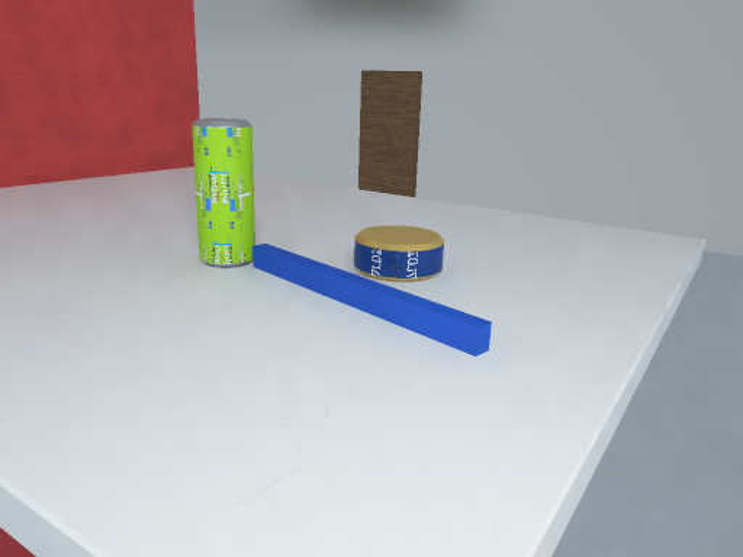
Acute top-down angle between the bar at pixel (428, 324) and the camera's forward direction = 45°
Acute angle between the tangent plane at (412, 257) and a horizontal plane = 88°
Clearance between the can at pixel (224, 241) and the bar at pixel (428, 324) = 5 millimeters
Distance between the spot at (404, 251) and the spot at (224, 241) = 167 millimeters
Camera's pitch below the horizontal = 18°
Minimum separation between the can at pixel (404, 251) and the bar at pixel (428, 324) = 45 millimeters
